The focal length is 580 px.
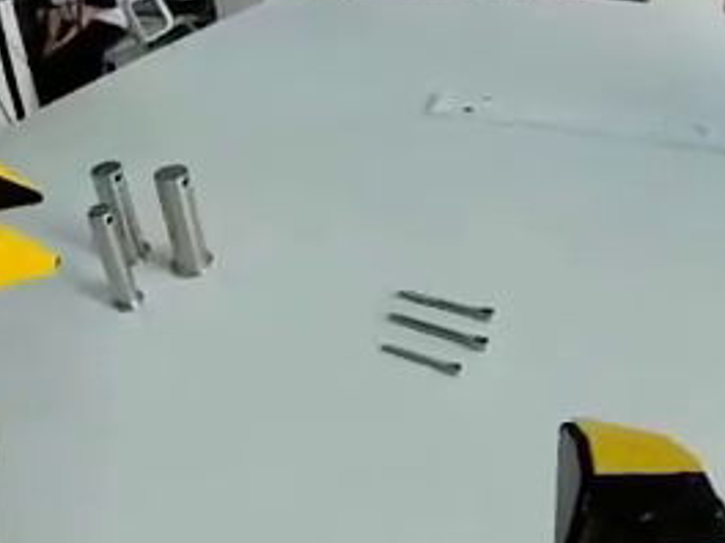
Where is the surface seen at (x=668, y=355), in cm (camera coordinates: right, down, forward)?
(15.4, 4.7, 26.0)

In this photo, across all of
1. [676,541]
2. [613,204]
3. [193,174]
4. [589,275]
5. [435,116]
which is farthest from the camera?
[435,116]

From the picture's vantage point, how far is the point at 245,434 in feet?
0.790

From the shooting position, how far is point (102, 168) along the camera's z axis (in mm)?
311

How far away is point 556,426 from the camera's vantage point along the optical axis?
0.775 feet

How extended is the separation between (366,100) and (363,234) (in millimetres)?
232

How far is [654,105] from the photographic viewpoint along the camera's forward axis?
505mm

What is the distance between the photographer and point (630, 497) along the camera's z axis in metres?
0.115

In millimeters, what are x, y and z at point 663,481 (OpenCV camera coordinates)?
(72, 51, 118)

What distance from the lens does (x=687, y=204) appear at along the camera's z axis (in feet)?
1.195

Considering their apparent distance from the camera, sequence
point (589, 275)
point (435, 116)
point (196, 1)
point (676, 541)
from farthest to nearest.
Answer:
point (196, 1), point (435, 116), point (589, 275), point (676, 541)

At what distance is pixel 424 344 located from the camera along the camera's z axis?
282mm

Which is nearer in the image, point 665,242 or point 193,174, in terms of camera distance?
point 665,242

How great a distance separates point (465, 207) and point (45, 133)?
0.439 metres

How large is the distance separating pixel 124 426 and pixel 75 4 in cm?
247.5

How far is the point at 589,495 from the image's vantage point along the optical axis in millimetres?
119

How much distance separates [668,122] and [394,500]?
0.431 meters

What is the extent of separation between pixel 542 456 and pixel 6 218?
405 millimetres

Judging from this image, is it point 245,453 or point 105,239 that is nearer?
point 245,453

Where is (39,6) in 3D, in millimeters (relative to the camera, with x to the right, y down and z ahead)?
(-1341, -1103, 1992)

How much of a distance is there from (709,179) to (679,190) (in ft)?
0.131

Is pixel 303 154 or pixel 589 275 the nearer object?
pixel 589 275

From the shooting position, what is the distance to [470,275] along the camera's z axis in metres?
0.323
